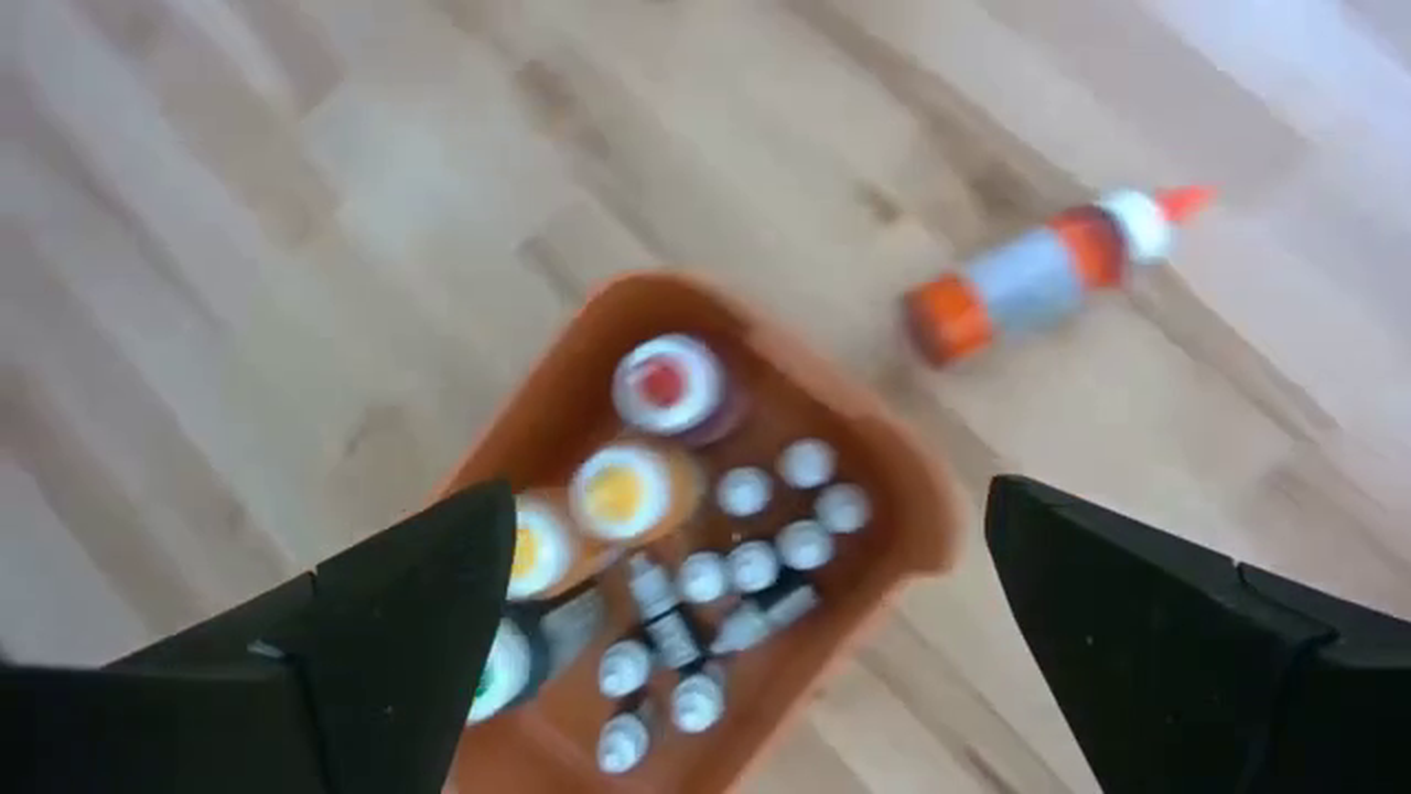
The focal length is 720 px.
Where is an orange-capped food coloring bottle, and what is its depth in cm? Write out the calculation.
Pixel: (1021, 285)
Endpoints: (1043, 228), (1081, 302)
Apparent size = √((1081 - 1043)² + (302 - 228)²) = 83 px
Physical size ≈ 3.1 cm
Distance from the camera = focal length × physical size / apparent size = 720 × 3.1 / 83 = 26.9 cm
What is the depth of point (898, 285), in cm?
30.2
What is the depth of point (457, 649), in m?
0.09
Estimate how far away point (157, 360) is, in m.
0.35
